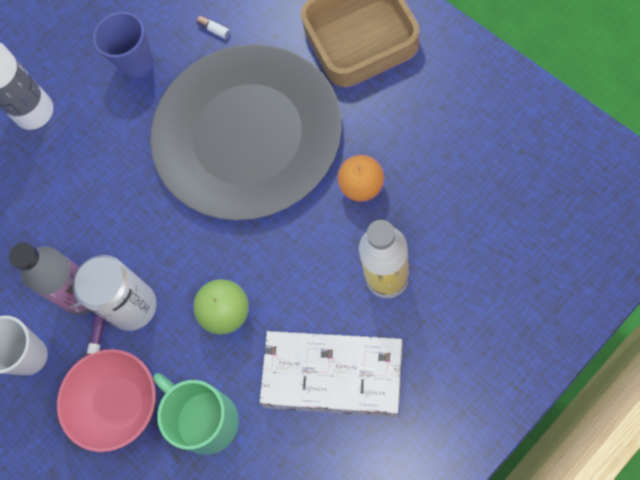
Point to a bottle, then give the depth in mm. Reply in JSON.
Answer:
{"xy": [48, 275], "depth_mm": 970}

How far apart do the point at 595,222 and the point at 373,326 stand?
31.0cm

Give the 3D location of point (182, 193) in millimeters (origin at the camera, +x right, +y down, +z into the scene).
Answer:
(-184, -62, 1117)

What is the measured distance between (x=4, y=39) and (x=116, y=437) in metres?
0.630

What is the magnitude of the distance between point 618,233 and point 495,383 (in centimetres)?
24.7

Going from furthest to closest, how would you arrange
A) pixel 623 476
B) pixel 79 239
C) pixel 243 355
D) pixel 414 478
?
pixel 623 476, pixel 79 239, pixel 243 355, pixel 414 478

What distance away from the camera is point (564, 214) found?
3.486 ft

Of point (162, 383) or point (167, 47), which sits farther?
point (167, 47)

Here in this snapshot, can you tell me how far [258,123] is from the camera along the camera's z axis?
3.779 ft

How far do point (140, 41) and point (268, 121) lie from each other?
0.667ft

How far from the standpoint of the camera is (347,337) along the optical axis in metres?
1.003

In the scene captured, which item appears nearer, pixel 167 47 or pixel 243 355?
pixel 243 355

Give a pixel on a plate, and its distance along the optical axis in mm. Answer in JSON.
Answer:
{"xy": [245, 132], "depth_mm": 1150}

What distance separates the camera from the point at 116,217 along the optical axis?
1.136 m

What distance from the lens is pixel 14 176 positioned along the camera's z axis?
1.175 meters

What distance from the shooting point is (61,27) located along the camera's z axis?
124.8 cm

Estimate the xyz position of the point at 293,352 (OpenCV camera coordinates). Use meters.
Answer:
(-0.032, 0.135, 1.004)

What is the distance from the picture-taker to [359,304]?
1.056m

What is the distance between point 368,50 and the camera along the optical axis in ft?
3.838
